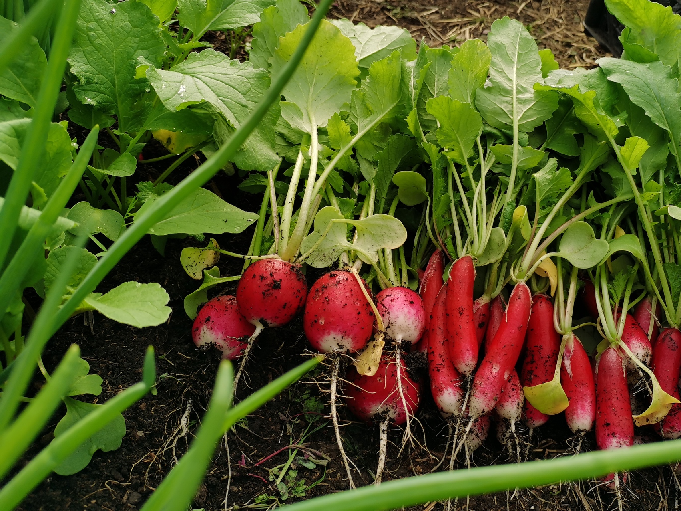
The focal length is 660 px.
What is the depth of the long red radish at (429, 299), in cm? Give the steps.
Endpoints: (439, 250), (416, 350)
Actual span ≈ 6.1 cm
Span in the image = sqrt((439 - 416)^2 + (350 - 250)^2) = 103 px
Distance from the camera = focal length * actual span / span in the image = 660 * 6.1 / 103 = 39.1 cm
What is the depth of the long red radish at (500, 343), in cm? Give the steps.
Endpoints: (529, 289), (473, 416)
Actual span ≈ 7.6 cm
Span in the image = sqrt((529 - 473)^2 + (416 - 289)^2) = 139 px
Distance from the camera = focal length * actual span / span in the image = 660 * 7.6 / 139 = 36.1 cm
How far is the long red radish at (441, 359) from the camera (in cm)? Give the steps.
Endpoints: (437, 295), (457, 414)
Actual span ≈ 6.6 cm
Span in the image = sqrt((457 - 437)^2 + (414 - 295)^2) = 121 px
Distance from the camera = focal length * actual span / span in the image = 660 * 6.6 / 121 = 36.0 cm
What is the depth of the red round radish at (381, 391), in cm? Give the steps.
Endpoints: (344, 391), (419, 391)
Actual span ≈ 4.0 cm
Span in the image = 419 - 344 = 75 px
Distance from the camera = focal length * actual span / span in the image = 660 * 4.0 / 75 = 35.2 cm
